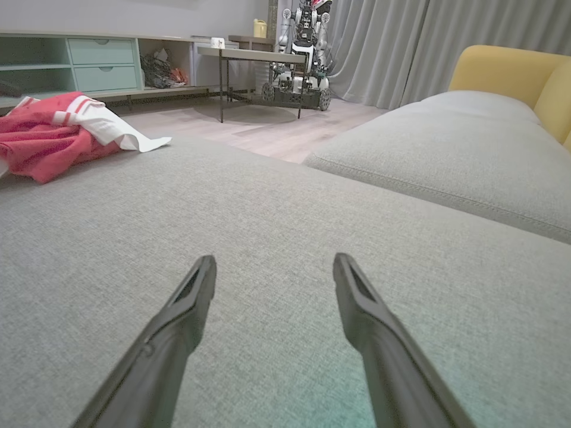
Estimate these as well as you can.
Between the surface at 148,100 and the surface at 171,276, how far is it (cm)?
291 cm

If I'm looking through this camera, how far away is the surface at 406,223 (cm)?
26 cm

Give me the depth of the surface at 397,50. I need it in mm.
3345 mm

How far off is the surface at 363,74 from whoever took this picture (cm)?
361 cm

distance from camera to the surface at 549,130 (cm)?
137 cm

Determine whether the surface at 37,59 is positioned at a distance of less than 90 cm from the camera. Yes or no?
No

